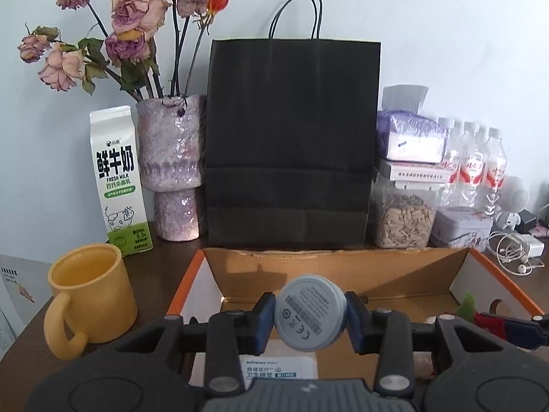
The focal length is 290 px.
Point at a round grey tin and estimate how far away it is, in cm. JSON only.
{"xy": [310, 312], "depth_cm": 12.9}
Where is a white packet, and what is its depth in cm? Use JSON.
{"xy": [278, 366], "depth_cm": 19.4}
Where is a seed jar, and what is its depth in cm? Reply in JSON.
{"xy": [405, 216], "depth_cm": 44.9}
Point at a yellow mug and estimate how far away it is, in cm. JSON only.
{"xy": [91, 294], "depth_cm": 21.5}
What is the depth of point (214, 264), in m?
0.31
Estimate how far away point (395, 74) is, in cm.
46.6
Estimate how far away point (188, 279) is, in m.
0.25
